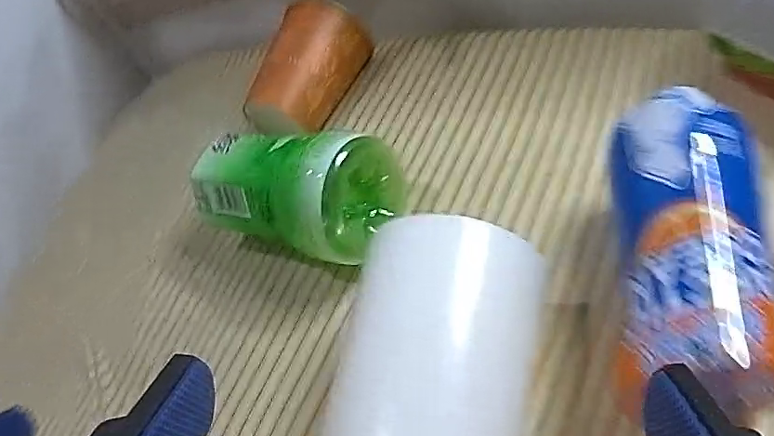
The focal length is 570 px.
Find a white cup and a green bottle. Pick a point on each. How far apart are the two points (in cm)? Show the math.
White cup: at (426, 412), depth ≈ 16.6 cm
Green bottle: at (317, 193), depth ≈ 25.6 cm
Gap in the image plane ≈ 8.3 cm
Depth gap = 25.6 − 16.6 = 9.0 cm
Total distance = √(gap in the image plane² + depth gap²) = √(8.3² + 9.0²) = 12.2 cm
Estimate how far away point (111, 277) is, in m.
0.378
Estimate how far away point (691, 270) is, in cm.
16.7
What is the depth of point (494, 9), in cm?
39.2
